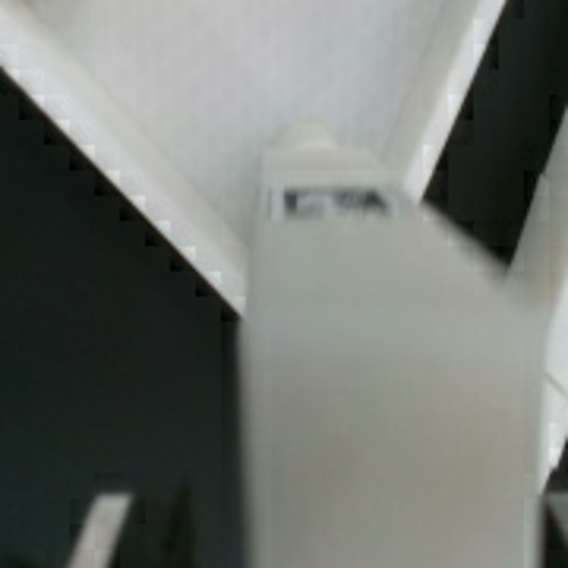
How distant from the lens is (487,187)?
0.19 metres

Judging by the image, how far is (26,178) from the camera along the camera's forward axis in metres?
0.17

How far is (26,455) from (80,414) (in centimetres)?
2.2

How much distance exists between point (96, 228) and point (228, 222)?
47mm

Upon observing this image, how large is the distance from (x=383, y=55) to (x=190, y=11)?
0.07m

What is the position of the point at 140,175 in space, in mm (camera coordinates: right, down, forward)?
(-47, -20, 166)

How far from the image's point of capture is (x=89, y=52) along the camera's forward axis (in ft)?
0.55

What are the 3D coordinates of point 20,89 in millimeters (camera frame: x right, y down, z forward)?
(-88, -36, 169)

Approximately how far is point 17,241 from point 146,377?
0.05 meters

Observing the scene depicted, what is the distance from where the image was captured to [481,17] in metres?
0.16

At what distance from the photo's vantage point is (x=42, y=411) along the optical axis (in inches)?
7.52

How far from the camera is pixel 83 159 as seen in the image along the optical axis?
0.17 metres

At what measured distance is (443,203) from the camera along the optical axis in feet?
0.62

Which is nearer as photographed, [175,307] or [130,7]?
[130,7]

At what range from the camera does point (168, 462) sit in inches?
7.86

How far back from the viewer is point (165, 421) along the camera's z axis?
7.73 inches

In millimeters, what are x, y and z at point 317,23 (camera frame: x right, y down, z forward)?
(12, -51, 173)

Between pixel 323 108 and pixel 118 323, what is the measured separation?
0.09m

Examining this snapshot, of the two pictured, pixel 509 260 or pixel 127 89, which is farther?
pixel 509 260

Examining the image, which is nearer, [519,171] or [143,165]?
[143,165]
